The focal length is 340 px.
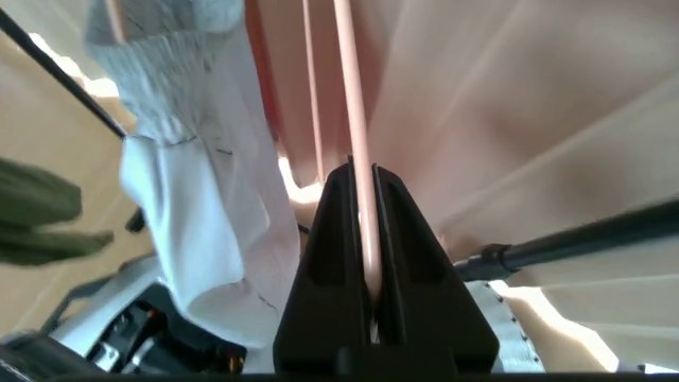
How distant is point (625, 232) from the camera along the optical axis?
17.8 cm

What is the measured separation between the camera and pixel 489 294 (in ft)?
2.256

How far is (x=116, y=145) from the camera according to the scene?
3.802 feet

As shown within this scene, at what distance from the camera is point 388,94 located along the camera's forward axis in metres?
0.547

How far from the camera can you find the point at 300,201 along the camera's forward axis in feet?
3.703

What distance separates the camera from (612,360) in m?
1.086

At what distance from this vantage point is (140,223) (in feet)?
3.559

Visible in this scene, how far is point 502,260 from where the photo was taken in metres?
0.290

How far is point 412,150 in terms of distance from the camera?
0.666 metres

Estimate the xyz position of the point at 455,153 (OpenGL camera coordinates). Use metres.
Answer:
(0.208, 0.069, -0.609)
